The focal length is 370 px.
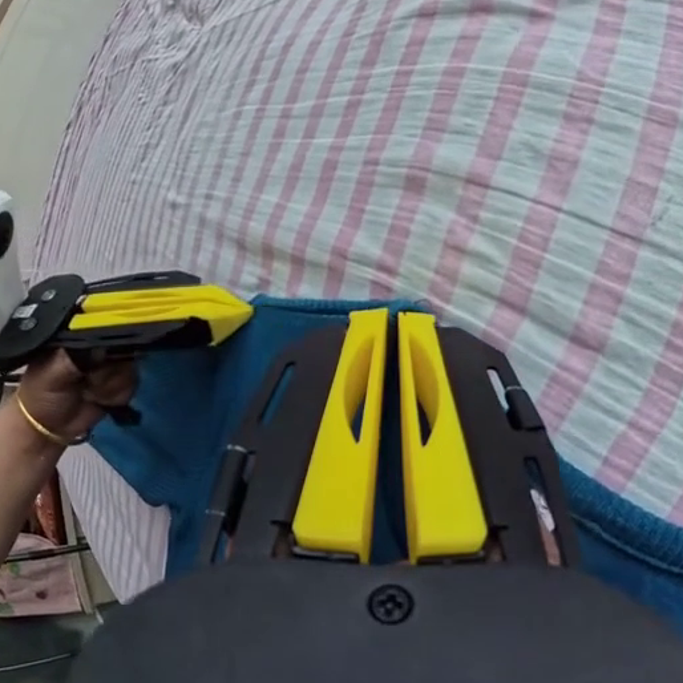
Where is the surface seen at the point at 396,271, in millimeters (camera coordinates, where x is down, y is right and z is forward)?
(-36, 28, 190)

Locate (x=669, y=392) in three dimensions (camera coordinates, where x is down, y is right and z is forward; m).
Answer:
(0.022, 0.122, 0.104)

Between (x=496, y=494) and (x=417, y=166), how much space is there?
0.552ft

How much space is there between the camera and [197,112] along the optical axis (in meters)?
0.361

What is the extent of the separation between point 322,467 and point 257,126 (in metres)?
0.299

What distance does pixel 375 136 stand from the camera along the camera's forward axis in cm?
19.9

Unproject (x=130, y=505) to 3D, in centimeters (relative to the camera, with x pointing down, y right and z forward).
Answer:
(24.1, -31.5, 48.0)

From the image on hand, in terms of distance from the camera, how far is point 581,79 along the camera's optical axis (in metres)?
0.119

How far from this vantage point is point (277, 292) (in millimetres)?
261

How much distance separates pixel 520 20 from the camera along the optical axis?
135 millimetres

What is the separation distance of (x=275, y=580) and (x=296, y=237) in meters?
0.222

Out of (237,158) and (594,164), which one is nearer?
(594,164)

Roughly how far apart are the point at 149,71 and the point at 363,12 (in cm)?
54.4

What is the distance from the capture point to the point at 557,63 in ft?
0.412

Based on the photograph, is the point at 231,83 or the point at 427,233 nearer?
the point at 427,233

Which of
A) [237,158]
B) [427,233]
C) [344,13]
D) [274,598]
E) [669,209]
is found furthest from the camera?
[237,158]

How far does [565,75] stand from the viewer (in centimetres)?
12.4

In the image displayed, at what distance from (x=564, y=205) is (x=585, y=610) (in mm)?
146

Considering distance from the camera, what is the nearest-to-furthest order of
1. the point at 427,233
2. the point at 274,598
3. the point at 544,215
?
the point at 274,598
the point at 544,215
the point at 427,233

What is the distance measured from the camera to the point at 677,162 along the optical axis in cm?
9.7

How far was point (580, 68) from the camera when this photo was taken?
0.390ft

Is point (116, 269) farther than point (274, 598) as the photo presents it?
Yes

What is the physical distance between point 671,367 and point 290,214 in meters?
0.238
